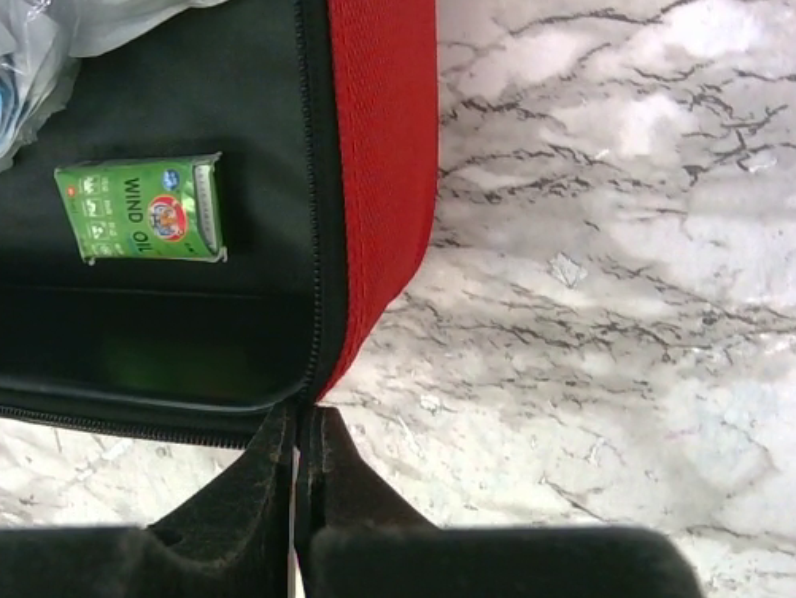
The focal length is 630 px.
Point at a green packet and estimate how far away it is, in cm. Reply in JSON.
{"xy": [139, 209], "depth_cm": 20.2}
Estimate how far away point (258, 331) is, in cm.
20.5
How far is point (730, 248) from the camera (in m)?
0.174
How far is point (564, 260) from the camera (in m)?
0.191
